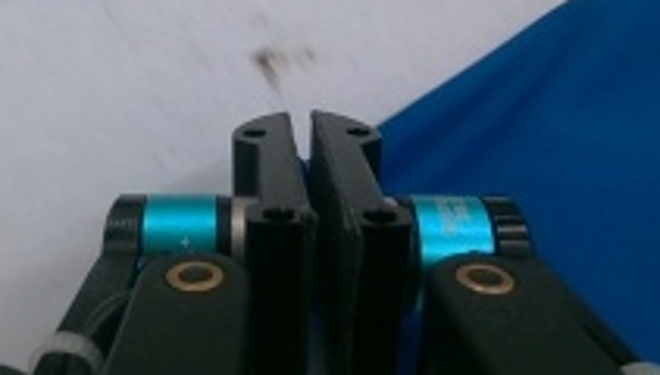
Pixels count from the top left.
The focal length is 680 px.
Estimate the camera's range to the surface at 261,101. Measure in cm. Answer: 13.1 centimeters.
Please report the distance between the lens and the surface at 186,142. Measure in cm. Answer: 12.3 centimeters.
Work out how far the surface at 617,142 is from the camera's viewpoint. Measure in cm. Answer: 13.1 centimeters.
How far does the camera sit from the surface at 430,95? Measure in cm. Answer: 13.5 centimeters.
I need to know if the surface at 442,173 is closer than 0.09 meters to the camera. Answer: Nope.
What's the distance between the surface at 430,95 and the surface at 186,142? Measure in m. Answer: 0.048 meters.
